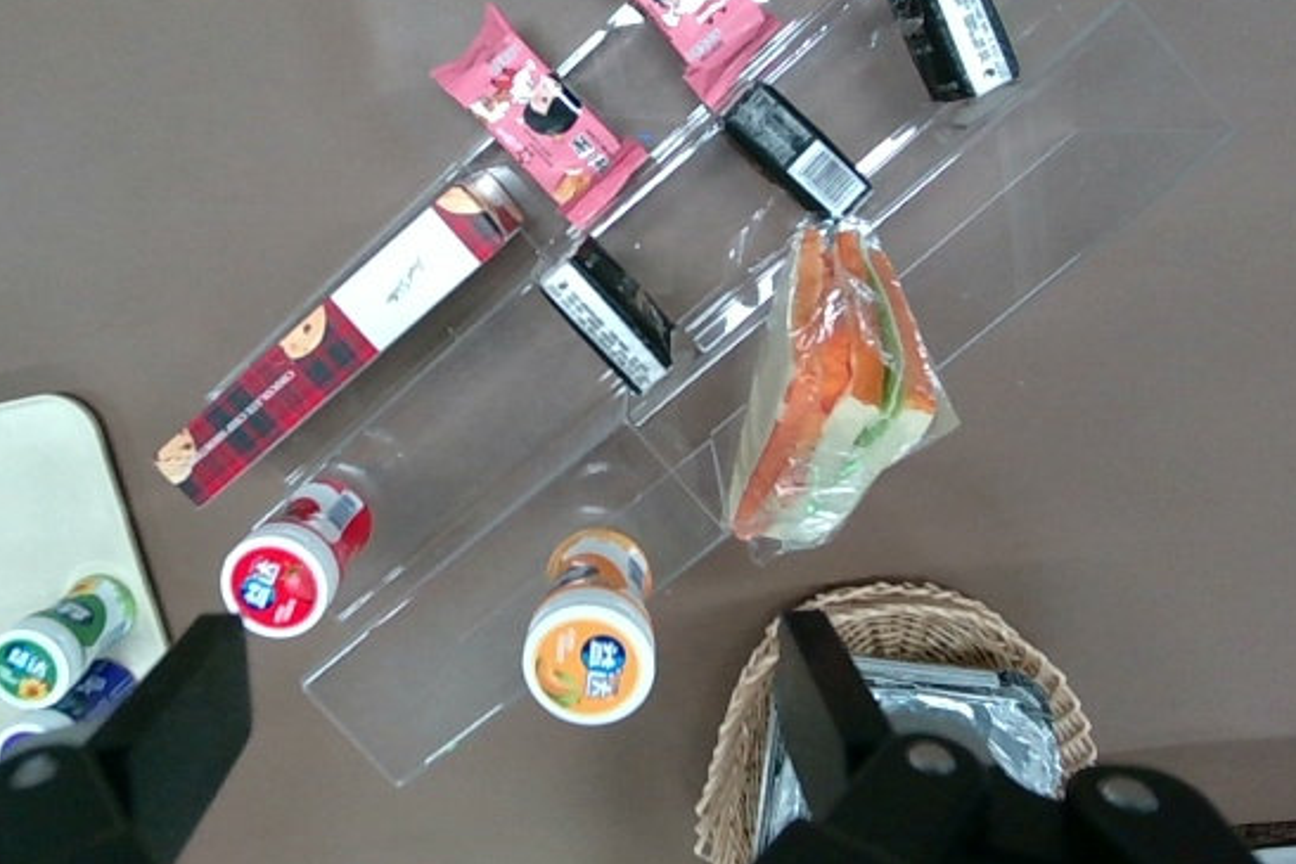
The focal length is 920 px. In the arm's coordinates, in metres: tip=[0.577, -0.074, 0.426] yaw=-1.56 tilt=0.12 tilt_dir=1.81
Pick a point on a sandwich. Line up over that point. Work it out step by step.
Sandwich: pixel (835, 379)
Spot straight below the gripper: (630, 322)
Gap right in the picture ≈ 0.082 m
Gap up in the picture ≈ -0.004 m
Picture right, in the arm's axes = (cos(yaw), sin(yaw)) = (cos(-1.56), sin(-1.56)) = (0.011, -1.000)
Picture up, in the arm's axes = (-sin(yaw), cos(yaw)) = (1.000, 0.011)
Move = gap right · picture right + gap up · picture up = 0.082 · (0.011, -1.000) + (-0.004) · (1.000, 0.011) = (-0.003, -0.082) m
Goal = tip + move = (0.577, -0.074) + (-0.003, -0.082) = (0.574, -0.156) m
Distance to move = √((-0.003)² + (-0.082)²) = 0.082 m
Lined up to begin with (within 0.02 m)? 0.082 ≥ 0.02, so no
